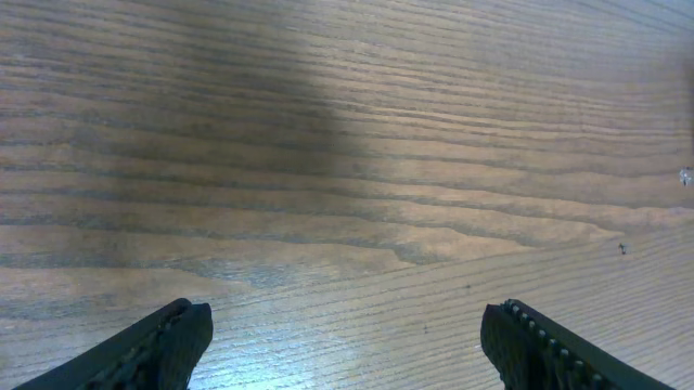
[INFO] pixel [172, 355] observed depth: 8.4 centimetres
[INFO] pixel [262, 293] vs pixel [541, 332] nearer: pixel [541, 332]
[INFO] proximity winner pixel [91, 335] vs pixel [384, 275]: pixel [91, 335]
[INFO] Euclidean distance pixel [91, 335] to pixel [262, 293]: 6.9 centimetres
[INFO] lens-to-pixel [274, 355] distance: 16.6 centimetres
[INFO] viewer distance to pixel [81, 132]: 14.8 centimetres
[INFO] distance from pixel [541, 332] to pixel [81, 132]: 18.1 centimetres
